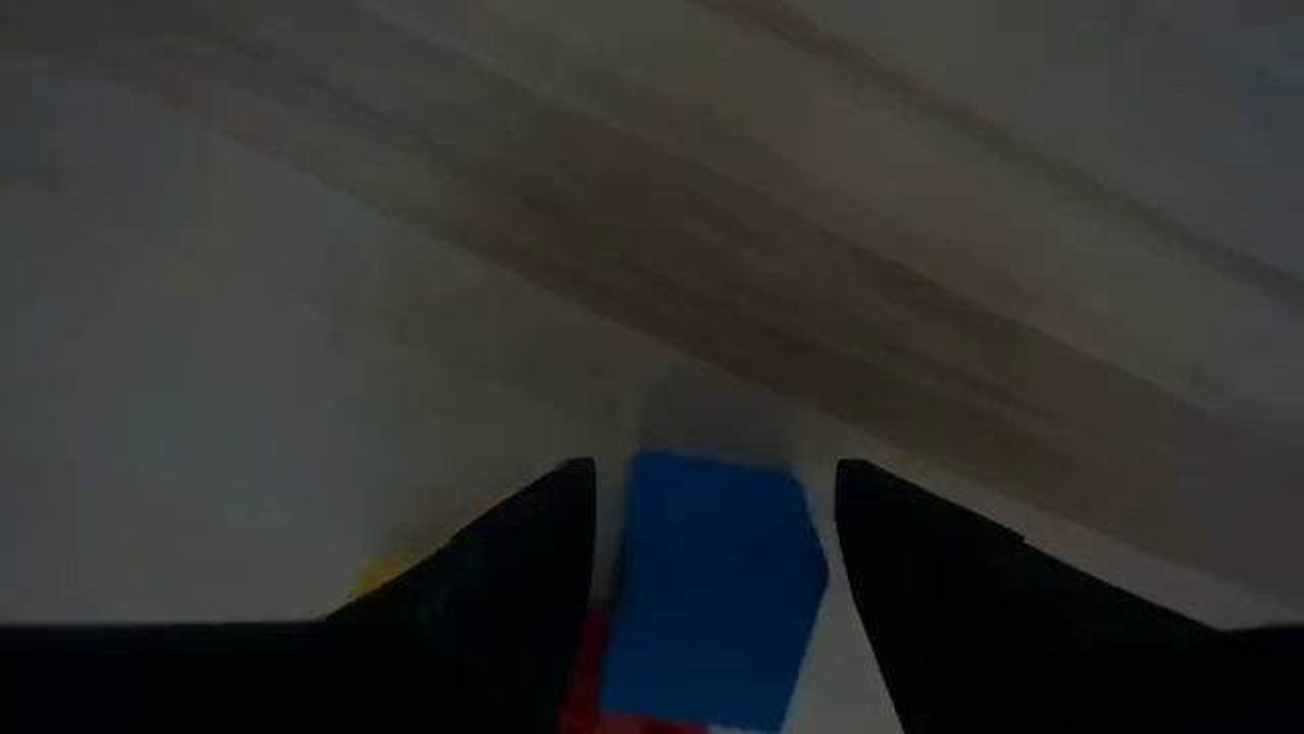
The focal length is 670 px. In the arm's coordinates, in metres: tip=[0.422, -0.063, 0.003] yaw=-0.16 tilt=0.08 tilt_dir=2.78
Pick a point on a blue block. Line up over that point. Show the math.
Blue block: pixel (701, 592)
Spot straight below the gripper: (723, 482)
Gap right in the picture ≈ -0.003 m
Gap up in the picture ≈ -0.007 m
Picture right, in the arm's axes = (cos(yaw), sin(yaw)) = (cos(-0.16), sin(-0.16)) = (0.987, -0.159)
Picture up, in the arm's axes = (-sin(yaw), cos(yaw)) = (0.159, 0.987)
Move = gap right × picture right + gap up × picture up = -0.003 × (0.987, -0.159) + (-0.007) × (0.159, 0.987) = (-0.004, -0.006) m
New position = tip + move = (0.422, -0.063) + (-0.004, -0.006) = (0.418, -0.069) m
Length of the move = √((-0.004)² + (-0.006)²) = 0.007 m
Lined up before the move (within 0.02 m)? 0.007 < 0.02, so yes
